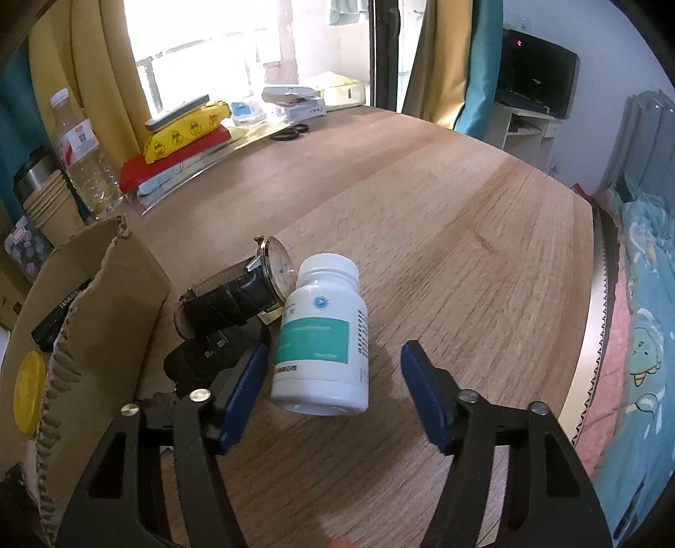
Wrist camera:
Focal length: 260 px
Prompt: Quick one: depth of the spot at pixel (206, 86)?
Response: 139.4 centimetres

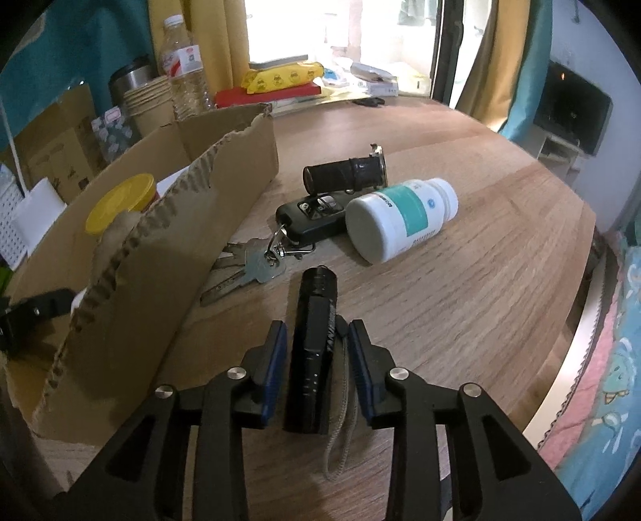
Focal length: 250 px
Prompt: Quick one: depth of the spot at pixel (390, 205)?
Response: 13.2 centimetres

